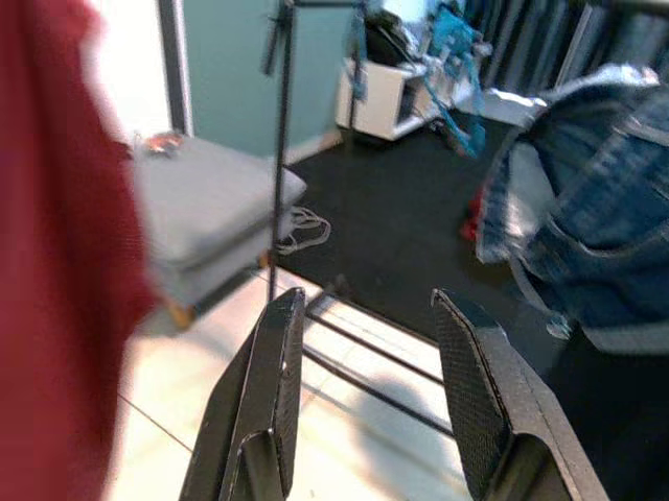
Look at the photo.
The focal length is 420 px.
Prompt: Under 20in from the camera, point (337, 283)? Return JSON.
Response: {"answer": false}

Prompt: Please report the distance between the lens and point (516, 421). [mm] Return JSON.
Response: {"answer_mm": 70}

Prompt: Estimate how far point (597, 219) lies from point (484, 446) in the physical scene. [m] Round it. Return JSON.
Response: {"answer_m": 0.46}

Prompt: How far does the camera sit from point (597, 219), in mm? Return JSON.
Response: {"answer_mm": 451}

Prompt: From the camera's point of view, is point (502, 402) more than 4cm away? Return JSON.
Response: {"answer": true}

